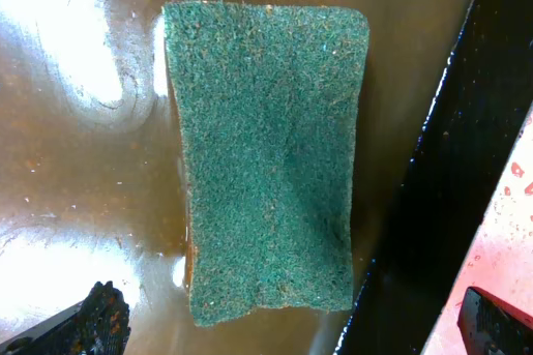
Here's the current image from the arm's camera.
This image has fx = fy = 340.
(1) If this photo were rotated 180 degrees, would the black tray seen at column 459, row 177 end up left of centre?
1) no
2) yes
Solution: 2
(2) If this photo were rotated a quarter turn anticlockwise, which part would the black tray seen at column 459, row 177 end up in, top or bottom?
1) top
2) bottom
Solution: 1
